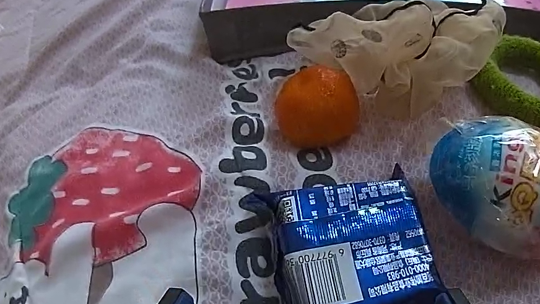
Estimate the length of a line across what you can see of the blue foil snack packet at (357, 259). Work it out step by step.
Real size ≈ 5.8 cm
Endpoints: (275, 278), (429, 244)
Apparent size = √((429 − 275)² + (278 − 244)²) = 158 px
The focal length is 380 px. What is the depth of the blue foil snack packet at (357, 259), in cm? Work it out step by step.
Depth = focal length × real size ÷ apparent size = 380 × 5.8 ÷ 158 = 13.9 cm
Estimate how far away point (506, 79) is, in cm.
17.4
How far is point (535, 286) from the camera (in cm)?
14.1
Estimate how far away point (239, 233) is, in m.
0.158
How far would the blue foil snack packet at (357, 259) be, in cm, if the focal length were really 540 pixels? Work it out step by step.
Depth = focal length × real size ÷ apparent size = 540 × 5.8 ÷ 158 = 19.8 cm
